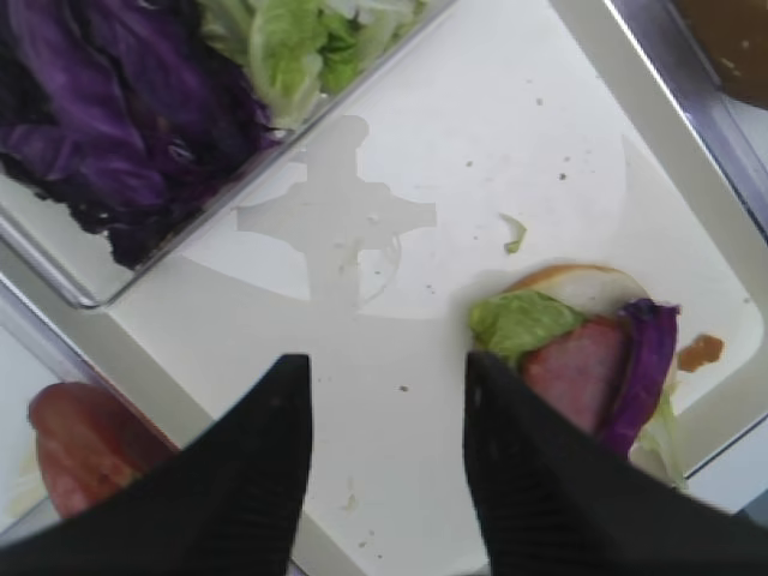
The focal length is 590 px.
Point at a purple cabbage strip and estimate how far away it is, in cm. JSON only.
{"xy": [81, 84], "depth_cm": 20.9}
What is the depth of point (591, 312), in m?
0.26
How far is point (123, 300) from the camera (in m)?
0.26
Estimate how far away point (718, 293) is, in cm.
28.2
